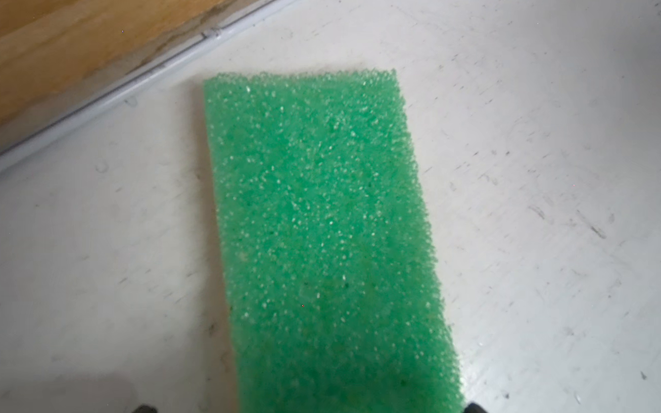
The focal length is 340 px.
distance the surface at (x=394, y=25) to the surface at (x=363, y=297) (millimetres): 112
camera range to the surface at (x=363, y=297) (millimetres): 113
the surface at (x=394, y=25) depth (from camera) (millimetres): 156
camera-nearest of the surface at (x=609, y=264) and the surface at (x=121, y=370): surface at (x=121, y=370)
